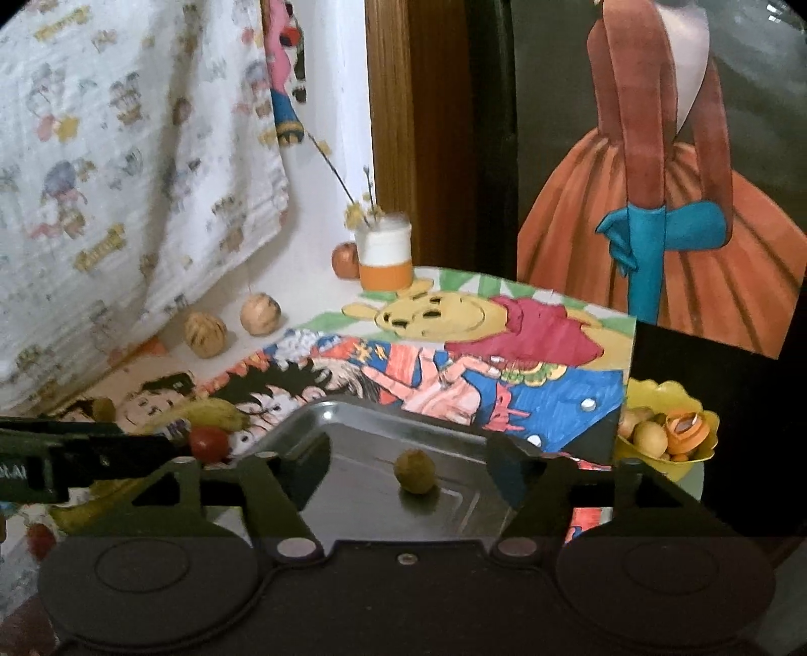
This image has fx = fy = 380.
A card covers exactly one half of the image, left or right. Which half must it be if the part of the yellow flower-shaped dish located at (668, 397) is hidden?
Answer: Right.
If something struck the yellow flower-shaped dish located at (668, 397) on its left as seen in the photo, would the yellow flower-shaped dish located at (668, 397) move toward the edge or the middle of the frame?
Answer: The edge.
